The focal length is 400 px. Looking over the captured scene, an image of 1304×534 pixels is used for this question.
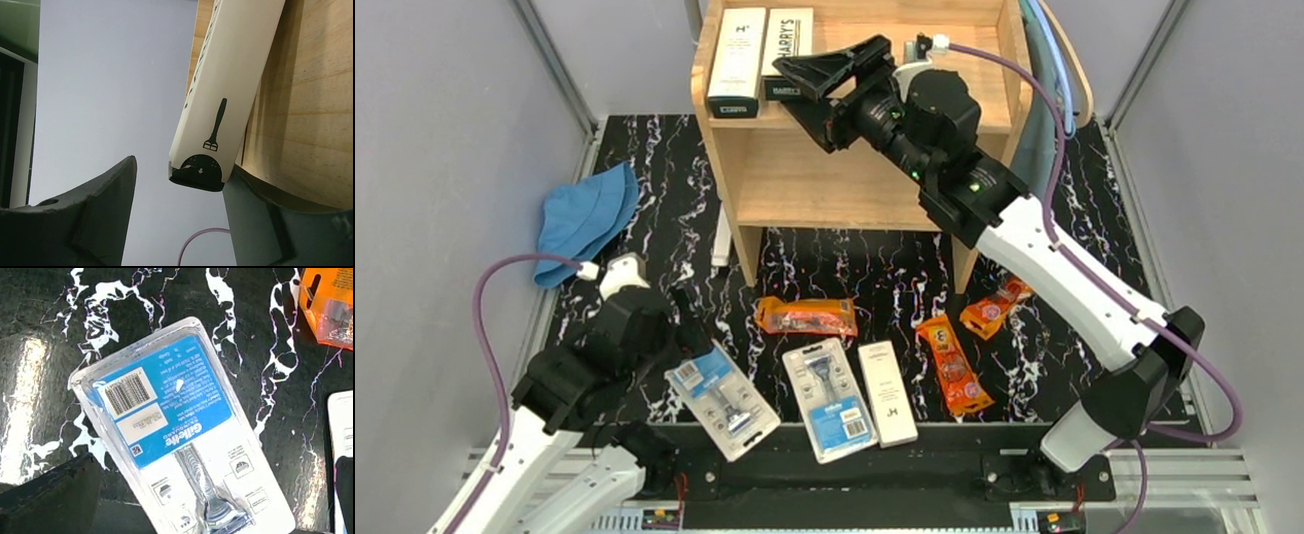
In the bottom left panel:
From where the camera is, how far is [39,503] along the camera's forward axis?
0.334ft

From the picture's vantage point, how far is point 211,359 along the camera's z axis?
303mm

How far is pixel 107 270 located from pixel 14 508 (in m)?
0.230

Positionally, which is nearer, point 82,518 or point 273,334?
point 82,518

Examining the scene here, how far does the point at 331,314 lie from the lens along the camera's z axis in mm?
305

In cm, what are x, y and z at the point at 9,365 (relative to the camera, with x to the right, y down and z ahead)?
(-11.3, -2.4, 29.0)

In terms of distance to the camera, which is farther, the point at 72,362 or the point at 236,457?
the point at 236,457

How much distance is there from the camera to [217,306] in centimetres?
30.8

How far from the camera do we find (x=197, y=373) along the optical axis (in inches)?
11.38

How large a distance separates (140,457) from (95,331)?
3.74 inches

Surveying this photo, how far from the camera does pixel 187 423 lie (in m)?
0.291

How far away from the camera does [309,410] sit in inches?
12.85

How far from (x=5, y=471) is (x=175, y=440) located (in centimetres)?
12.1

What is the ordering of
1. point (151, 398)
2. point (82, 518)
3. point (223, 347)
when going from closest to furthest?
point (82, 518), point (151, 398), point (223, 347)

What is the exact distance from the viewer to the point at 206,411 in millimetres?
291

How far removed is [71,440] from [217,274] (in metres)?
0.164

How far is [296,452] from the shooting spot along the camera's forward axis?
32.8 centimetres

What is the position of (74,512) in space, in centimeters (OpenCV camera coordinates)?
(-3.1, 3.4, 12.5)

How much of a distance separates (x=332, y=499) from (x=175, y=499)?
0.141 metres

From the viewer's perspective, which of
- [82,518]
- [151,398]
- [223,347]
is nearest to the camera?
[82,518]

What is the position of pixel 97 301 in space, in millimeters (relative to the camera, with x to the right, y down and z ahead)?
(-55, -70, 295)

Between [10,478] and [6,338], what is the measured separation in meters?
0.098
